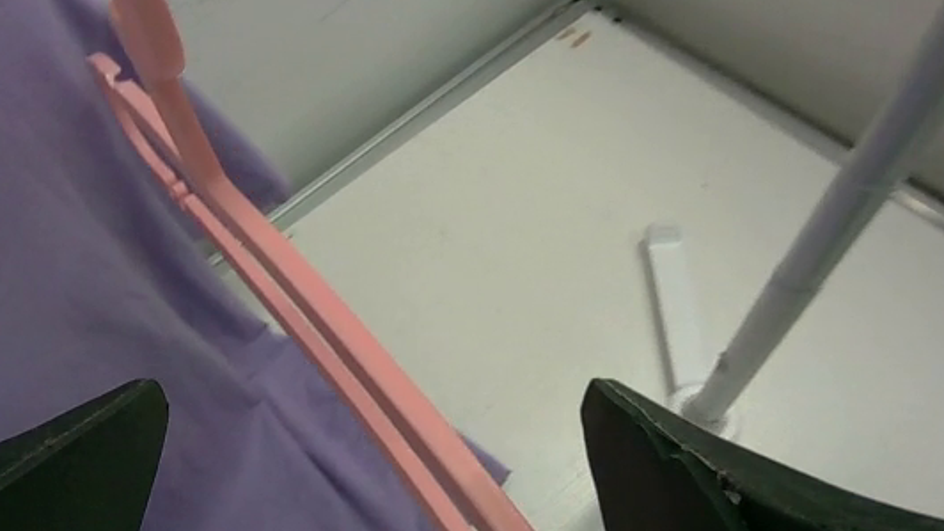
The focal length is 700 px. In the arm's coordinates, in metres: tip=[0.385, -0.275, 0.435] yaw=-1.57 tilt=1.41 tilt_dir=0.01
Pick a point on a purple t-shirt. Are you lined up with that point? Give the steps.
Purple t-shirt: pixel (57, 274)
Spot straight below the gripper: (369, 393)
Error right in the picture ≈ -0.192 m
Error up in the picture ≈ 0.145 m
Picture right, in the arm's axes = (cos(yaw), sin(yaw)) = (cos(-1.57), sin(-1.57)) = (0.001, -1.000)
Picture up, in the arm's axes = (-sin(yaw), cos(yaw)) = (1.000, 0.001)
Move = error right × picture right + error up × picture up = -0.192 × (0.001, -1.000) + 0.145 × (1.000, 0.001) = (0.145, 0.192) m
Goal = tip + move = (0.385, -0.275) + (0.145, 0.192) = (0.530, -0.083) m
Length of the move = √(0.145² + 0.192²) = 0.241 m
Lined up (within 0.02 m)? 0.241 ≥ 0.02, so no
